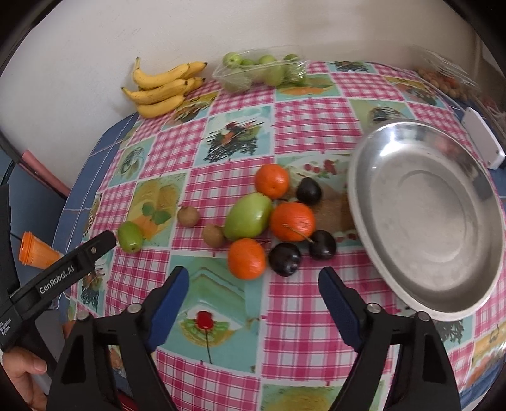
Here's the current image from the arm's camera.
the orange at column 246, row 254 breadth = 0.033 m
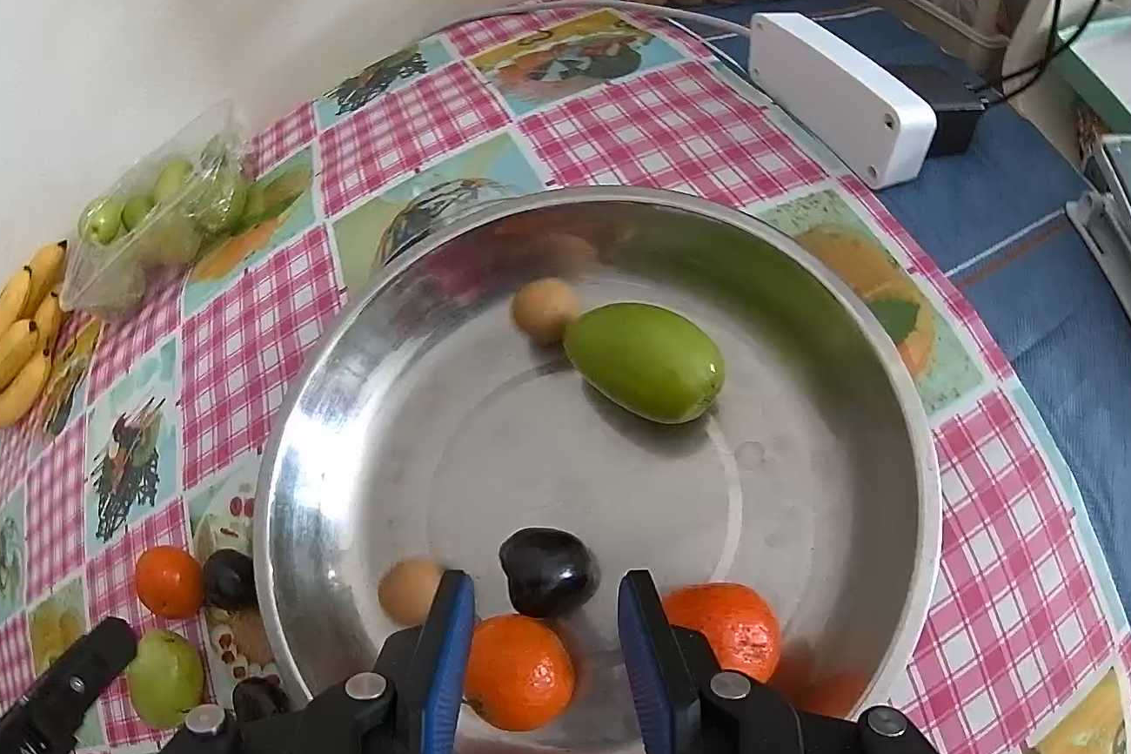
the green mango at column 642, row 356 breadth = 0.035 m
